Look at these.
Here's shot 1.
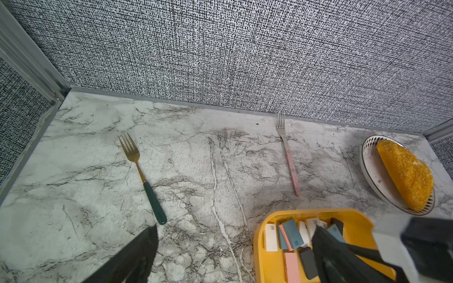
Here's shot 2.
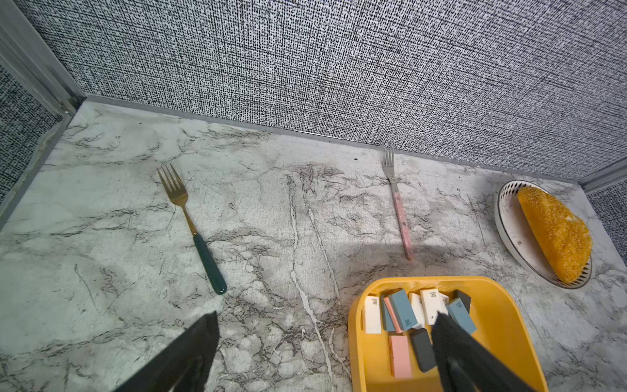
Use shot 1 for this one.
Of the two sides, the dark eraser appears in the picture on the right.
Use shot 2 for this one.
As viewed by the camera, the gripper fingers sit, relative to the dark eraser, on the left.
